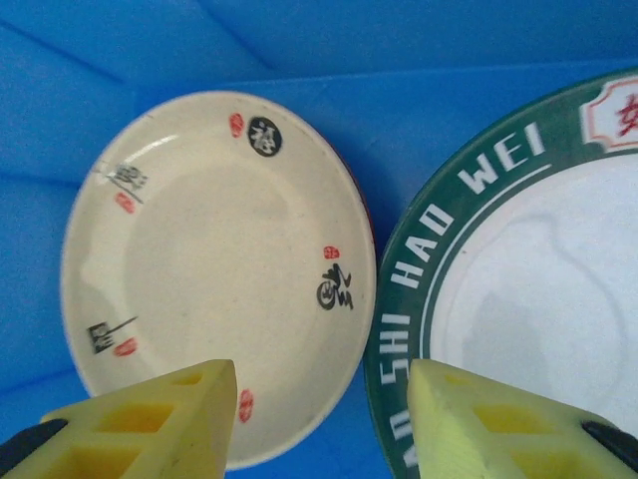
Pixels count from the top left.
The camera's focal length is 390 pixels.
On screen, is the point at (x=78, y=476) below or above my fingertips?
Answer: Below
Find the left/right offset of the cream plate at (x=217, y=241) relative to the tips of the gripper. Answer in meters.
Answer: Left: 0.046 meters
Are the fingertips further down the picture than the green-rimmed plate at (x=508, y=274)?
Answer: Yes
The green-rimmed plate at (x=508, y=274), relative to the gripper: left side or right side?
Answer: Right
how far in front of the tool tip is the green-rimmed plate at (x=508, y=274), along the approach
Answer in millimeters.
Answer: Around 48 millimeters
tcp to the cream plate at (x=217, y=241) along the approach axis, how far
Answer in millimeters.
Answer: Around 84 millimeters
